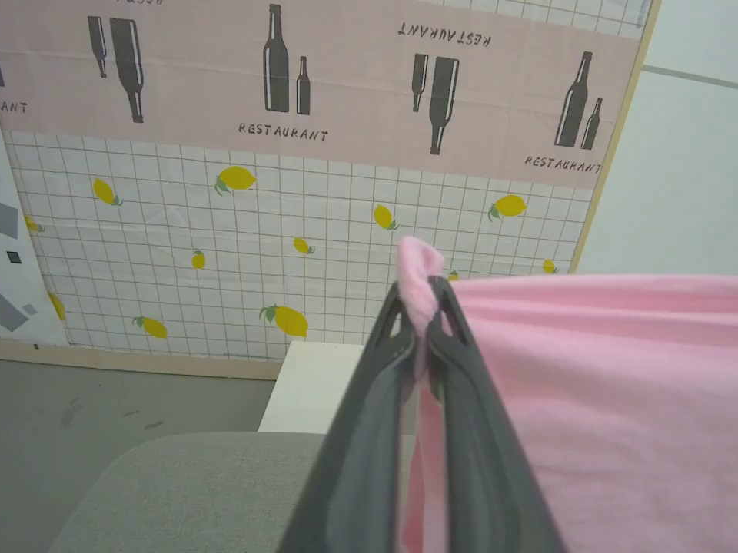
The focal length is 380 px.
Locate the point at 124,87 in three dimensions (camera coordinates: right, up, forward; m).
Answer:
(-0.469, 0.363, 0.742)

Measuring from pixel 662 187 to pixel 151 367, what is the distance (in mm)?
1472

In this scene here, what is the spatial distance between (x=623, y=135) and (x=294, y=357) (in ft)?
3.283

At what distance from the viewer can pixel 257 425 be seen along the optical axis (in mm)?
955

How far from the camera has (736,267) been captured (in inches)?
41.33

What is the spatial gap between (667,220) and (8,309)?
1765 mm

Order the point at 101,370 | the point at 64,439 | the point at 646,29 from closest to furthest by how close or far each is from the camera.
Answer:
the point at 646,29 < the point at 64,439 < the point at 101,370

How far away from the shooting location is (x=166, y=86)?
739 millimetres

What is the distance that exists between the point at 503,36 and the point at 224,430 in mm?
1052

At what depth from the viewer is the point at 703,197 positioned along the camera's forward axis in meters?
0.952

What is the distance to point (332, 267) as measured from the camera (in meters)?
0.913

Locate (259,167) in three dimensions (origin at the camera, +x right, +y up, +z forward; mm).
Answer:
(-228, 229, 806)

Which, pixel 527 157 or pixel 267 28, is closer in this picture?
pixel 267 28

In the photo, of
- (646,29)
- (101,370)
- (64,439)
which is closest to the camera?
(646,29)

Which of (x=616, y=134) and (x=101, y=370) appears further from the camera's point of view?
(x=101, y=370)

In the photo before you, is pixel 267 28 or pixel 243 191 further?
pixel 243 191

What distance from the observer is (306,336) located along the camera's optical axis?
1.008 meters

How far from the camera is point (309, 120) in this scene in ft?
2.491

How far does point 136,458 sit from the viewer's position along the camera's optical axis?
0.484 m

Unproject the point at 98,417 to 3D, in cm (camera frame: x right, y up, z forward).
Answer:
(-65.3, -34.0, 96.4)

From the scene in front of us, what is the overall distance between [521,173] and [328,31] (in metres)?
0.479

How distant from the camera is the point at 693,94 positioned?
834mm

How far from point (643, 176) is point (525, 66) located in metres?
0.504
